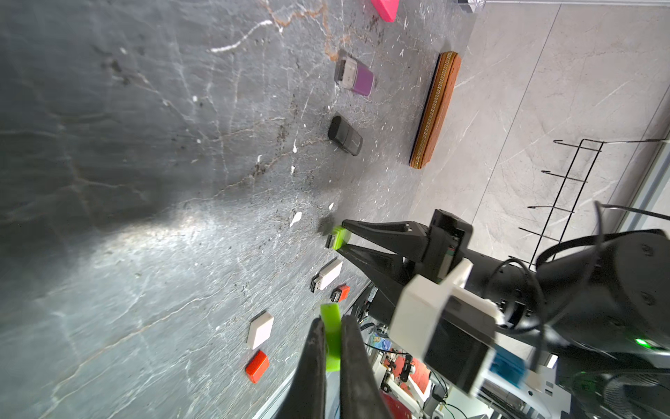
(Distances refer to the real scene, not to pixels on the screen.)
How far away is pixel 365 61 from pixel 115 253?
18.6 centimetres

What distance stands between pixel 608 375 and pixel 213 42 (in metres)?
0.34

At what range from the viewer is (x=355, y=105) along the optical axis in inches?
7.57

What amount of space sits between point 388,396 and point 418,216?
1.24 meters

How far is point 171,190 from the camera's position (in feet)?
0.29

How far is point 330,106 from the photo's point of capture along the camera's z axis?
0.530ft

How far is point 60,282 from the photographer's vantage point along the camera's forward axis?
7.0 centimetres

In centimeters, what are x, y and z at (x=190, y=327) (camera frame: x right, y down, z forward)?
(-7.2, 6.0, 11.9)

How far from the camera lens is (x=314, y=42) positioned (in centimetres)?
12.8

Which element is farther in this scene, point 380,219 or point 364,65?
point 380,219

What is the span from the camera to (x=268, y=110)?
116 mm

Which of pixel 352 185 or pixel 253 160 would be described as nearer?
pixel 253 160

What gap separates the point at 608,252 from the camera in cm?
14.2

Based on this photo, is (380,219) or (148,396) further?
(380,219)

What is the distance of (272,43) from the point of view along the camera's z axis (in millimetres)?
105

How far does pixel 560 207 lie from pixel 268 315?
2.559 feet

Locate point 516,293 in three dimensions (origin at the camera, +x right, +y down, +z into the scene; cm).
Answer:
(14.7, 7.0, 18.8)

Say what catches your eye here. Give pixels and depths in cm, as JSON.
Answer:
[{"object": "green cover", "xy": [332, 338], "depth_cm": 8.5}]
